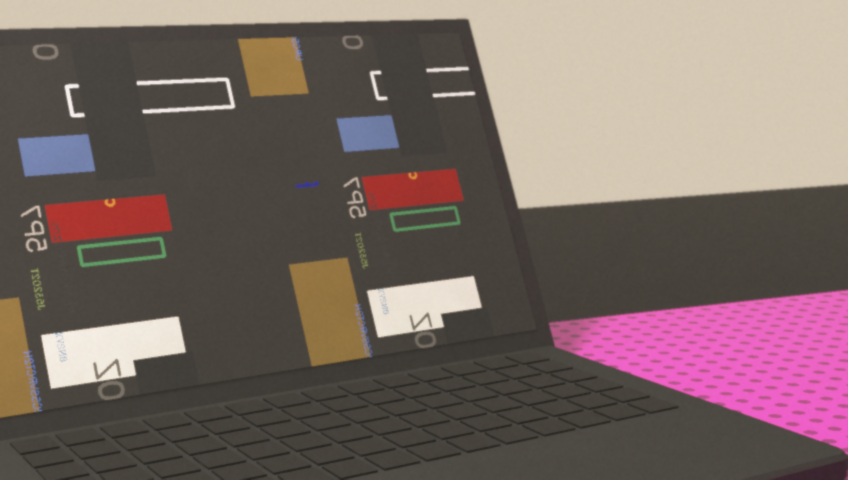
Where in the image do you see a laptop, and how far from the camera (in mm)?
(300,274), 660 mm

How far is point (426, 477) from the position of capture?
1.721 feet

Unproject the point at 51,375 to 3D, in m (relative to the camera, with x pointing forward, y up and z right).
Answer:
(0.590, -0.058, -0.159)

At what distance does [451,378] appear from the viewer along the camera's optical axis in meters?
0.654

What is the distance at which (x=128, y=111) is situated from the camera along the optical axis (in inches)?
25.34

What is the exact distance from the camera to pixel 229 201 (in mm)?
654

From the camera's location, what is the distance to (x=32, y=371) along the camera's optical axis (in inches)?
23.09

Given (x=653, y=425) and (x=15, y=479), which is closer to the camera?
(x=15, y=479)

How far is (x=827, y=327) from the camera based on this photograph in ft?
2.619

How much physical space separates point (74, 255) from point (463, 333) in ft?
0.647

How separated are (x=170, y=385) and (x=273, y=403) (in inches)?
1.82

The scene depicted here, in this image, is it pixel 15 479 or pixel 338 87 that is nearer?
pixel 15 479

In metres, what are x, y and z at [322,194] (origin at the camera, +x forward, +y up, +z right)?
(0.679, 0.022, -0.050)

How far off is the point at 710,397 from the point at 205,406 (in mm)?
240

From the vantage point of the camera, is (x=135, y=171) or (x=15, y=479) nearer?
(x=15, y=479)

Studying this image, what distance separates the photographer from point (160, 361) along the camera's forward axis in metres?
0.614

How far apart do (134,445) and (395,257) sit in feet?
0.589

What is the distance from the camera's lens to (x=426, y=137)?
2.357ft
